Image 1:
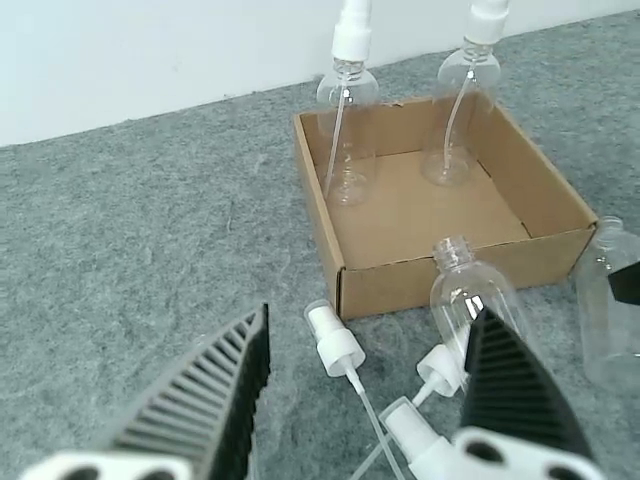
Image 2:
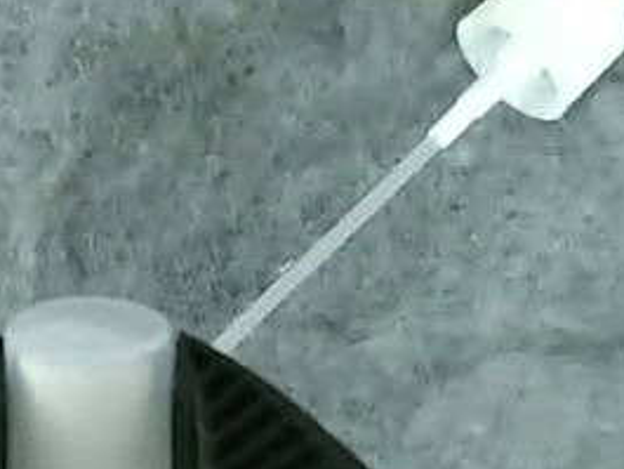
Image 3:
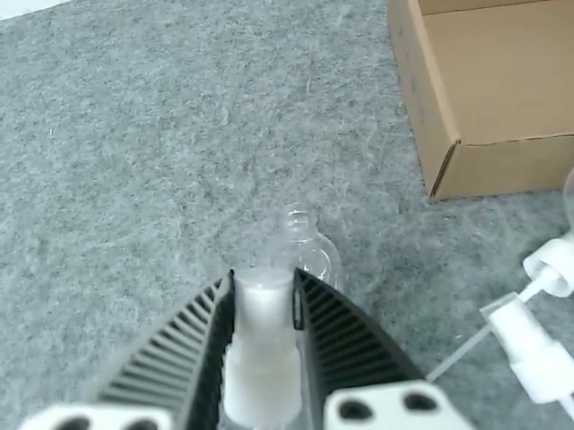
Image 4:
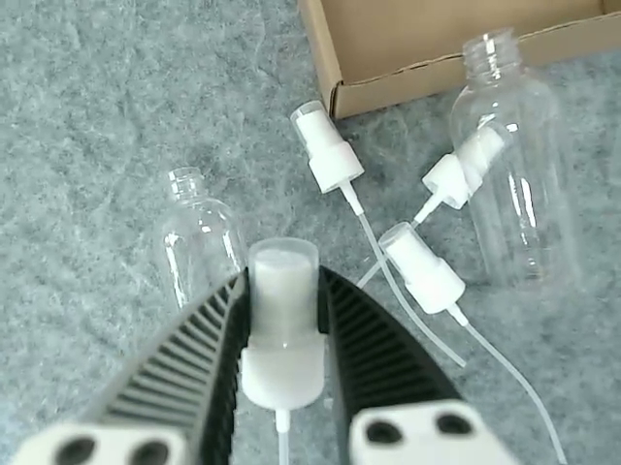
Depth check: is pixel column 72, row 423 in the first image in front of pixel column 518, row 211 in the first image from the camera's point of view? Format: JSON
{"estimate": true}
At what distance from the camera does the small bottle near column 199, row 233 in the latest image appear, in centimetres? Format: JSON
{"estimate_cm": 22.0}
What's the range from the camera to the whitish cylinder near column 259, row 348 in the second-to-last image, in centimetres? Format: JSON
{"estimate_cm": 13.1}
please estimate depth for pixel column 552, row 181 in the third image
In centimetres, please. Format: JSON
{"estimate_cm": 22.8}
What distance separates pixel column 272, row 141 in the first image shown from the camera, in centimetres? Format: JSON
{"estimate_cm": 40.5}
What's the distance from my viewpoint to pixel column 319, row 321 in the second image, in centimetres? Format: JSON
{"estimate_cm": 18.2}
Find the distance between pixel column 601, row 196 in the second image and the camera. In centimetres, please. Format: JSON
{"estimate_cm": 18.8}
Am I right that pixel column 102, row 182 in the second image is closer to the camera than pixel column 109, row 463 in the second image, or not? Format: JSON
{"estimate": false}
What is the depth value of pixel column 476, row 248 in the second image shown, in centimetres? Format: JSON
{"estimate_cm": 18.5}
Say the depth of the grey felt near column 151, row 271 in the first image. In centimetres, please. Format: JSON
{"estimate_cm": 32.1}
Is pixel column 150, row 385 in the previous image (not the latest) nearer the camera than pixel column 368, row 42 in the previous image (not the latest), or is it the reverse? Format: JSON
{"estimate": "pixel column 150, row 385 in the previous image (not the latest)"}
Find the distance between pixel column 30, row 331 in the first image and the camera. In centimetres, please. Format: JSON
{"estimate_cm": 29.4}
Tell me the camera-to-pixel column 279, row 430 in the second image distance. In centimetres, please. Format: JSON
{"estimate_cm": 11.4}
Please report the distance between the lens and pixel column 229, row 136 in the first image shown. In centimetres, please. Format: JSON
{"estimate_cm": 41.1}
